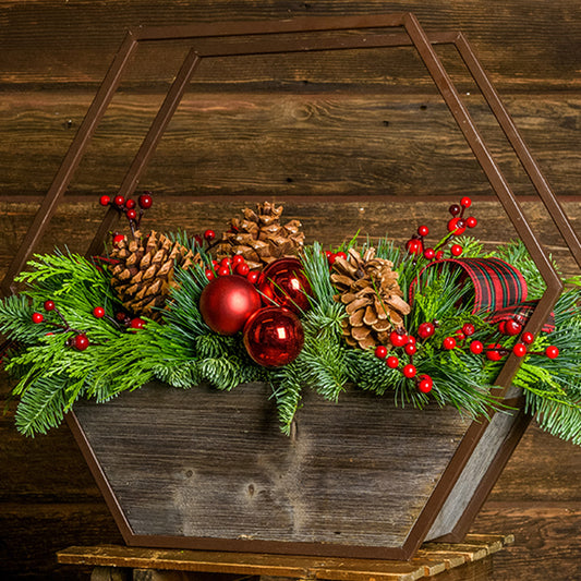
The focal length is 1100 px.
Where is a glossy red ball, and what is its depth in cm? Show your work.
Pixel: (228, 303)
Opposite edges: (207, 324), (250, 282)
Apparent size = √((250 − 207)² + (324 − 282)²) = 60 px
Actual size ≈ 4.8 cm
Distance = focal length × actual size / apparent size = 1100 × 4.8 / 60 = 88.0 cm
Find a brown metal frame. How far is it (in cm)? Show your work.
Pixel: (314, 44)
Opposite edges: (218, 26), (484, 497)
Apparent size = √((484 − 218)² + (497 − 26)²) = 541 px
Actual size ≈ 48.1 cm
Distance = focal length × actual size / apparent size = 1100 × 48.1 / 541 = 97.8 cm
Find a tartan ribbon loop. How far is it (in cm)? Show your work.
Pixel: (492, 289)
Opposite edges: (430, 263), (554, 319)
Apparent size = √((554 − 430)² + (319 − 263)²) = 136 px
Actual size ≈ 11.1 cm
Distance = focal length × actual size / apparent size = 1100 × 11.1 / 136 = 89.8 cm
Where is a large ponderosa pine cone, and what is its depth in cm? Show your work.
Pixel: (368, 298)
Opposite edges: (353, 249), (378, 345)
Apparent size = √((378 − 353)² + (345 − 249)²) = 99 px
Actual size ≈ 7.9 cm
Distance = focal length × actual size / apparent size = 1100 × 7.9 / 99 = 87.8 cm
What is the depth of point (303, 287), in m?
0.936
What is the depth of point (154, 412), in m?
0.946
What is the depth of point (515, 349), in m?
0.864
